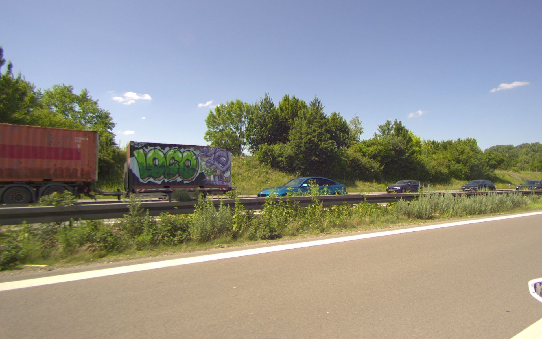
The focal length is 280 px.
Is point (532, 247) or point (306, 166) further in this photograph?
point (306, 166)

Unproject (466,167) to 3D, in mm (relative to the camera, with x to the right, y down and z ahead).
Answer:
(40084, -768, 57508)

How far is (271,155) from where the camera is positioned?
36.5 m

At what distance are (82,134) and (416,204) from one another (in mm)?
15857

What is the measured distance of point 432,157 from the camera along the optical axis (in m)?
55.5

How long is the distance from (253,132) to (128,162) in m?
24.4

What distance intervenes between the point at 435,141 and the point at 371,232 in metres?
75.1

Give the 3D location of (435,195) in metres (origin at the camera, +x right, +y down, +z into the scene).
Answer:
(6.20, 0.89, 10.63)

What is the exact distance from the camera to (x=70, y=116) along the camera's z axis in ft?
96.8

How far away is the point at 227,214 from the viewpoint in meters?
6.33

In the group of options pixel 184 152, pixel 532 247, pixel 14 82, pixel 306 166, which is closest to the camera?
pixel 532 247

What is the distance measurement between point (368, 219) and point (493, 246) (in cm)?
323

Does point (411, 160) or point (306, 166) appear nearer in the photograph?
point (306, 166)

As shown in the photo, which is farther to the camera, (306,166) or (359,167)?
(359,167)

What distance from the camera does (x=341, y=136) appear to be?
4669 centimetres

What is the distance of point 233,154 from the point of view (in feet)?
61.6

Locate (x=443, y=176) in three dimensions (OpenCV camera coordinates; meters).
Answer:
(33.16, 0.92, 54.12)

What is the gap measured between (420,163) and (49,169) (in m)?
52.3

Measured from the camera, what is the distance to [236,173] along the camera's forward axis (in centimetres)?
1880

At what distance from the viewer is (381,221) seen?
27.9 ft

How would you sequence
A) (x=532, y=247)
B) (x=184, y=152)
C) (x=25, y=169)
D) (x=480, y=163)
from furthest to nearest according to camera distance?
(x=480, y=163)
(x=184, y=152)
(x=25, y=169)
(x=532, y=247)

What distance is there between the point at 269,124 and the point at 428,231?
109ft

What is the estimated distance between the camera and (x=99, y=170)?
14.8 m
